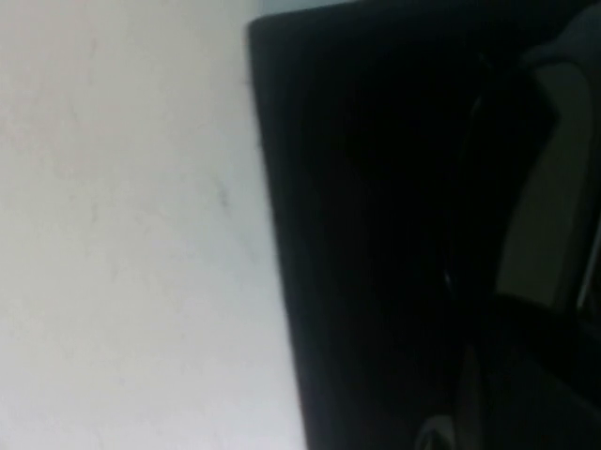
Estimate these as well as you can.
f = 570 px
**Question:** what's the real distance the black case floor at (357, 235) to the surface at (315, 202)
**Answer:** 1.7cm

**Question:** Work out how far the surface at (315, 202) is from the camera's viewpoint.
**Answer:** 18.6cm

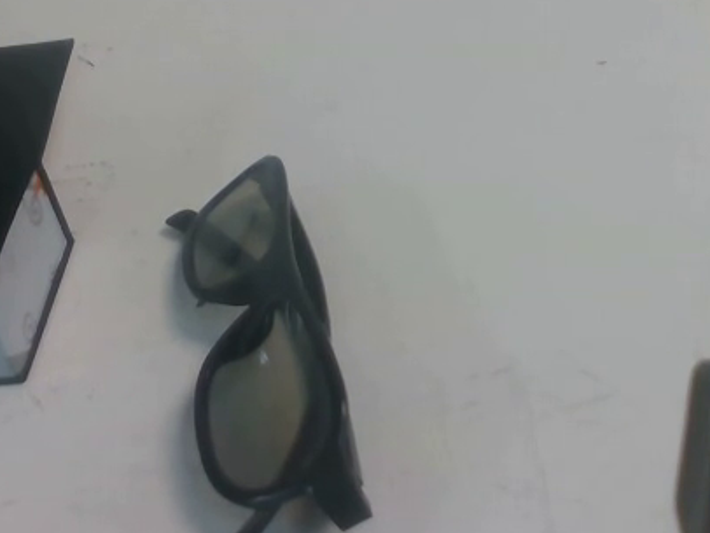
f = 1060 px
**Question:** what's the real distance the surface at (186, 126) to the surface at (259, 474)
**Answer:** 19.8cm

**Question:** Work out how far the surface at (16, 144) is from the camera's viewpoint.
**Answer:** 36.9cm

